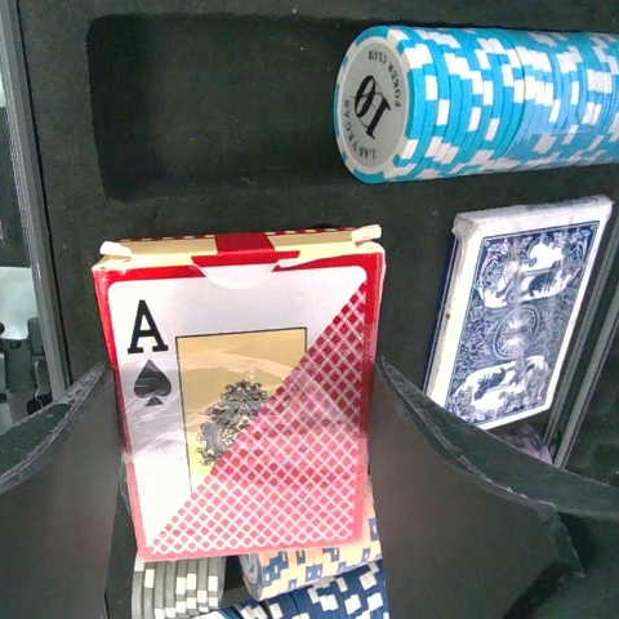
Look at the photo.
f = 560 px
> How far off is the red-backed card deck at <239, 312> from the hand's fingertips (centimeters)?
2.8
